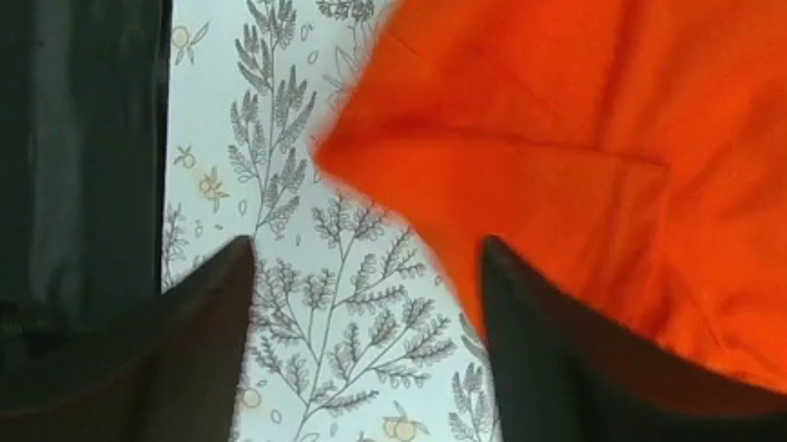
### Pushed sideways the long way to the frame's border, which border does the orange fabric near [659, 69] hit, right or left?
Left.

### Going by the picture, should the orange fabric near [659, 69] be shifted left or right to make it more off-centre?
Right.

